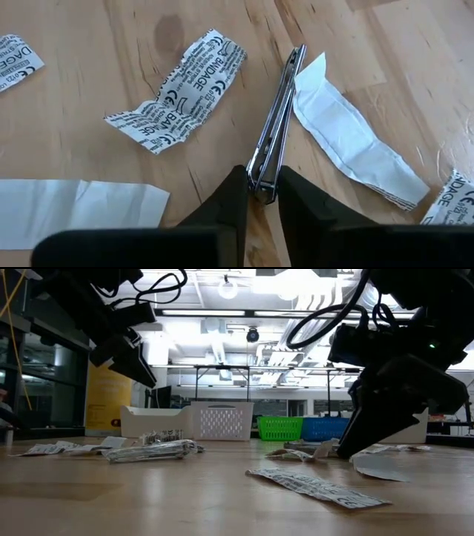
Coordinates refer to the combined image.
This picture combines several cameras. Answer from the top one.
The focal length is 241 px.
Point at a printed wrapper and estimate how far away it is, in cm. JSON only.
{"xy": [181, 93], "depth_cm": 11.7}
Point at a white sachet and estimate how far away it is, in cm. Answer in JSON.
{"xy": [352, 141], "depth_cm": 11.7}
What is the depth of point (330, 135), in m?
0.118
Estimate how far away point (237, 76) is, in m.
0.127
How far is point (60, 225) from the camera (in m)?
0.100
